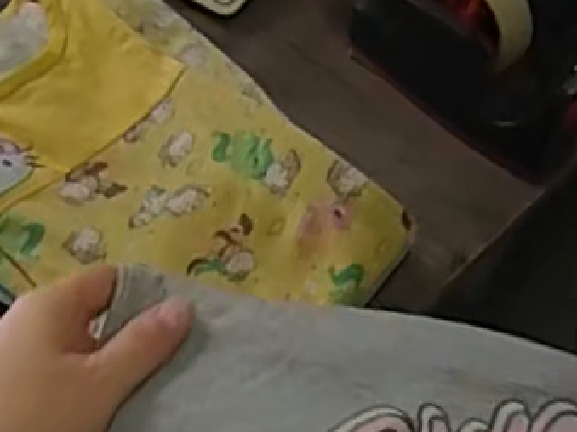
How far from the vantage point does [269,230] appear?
0.659 meters

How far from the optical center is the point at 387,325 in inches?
16.61

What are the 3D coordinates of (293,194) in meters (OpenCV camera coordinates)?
(0.003, -0.014, 0.666)

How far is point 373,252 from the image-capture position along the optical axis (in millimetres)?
654

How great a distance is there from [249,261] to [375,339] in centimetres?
24.1

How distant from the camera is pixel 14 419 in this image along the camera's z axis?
375mm

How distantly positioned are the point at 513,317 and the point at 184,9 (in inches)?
29.51

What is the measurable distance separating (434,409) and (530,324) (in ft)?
3.267

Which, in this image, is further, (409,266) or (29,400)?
(409,266)

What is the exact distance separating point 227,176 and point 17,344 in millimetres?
297

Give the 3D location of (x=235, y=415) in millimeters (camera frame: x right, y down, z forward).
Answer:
(-21, 79, 404)

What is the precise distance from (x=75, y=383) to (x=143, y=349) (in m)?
0.036

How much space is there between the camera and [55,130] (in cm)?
67.9

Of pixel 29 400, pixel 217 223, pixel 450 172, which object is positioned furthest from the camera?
pixel 450 172

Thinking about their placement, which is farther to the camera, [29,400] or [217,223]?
[217,223]

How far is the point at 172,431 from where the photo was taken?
0.398 m

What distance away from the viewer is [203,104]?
2.299ft

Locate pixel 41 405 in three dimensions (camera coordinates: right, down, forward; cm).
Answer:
(-9.4, 7.2, 38.3)

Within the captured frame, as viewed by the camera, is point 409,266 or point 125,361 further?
point 409,266

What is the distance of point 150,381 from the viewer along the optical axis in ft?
1.363

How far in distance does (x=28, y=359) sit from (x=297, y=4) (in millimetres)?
524

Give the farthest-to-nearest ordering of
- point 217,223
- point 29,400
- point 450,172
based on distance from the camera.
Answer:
point 450,172, point 217,223, point 29,400

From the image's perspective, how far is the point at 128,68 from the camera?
726 mm
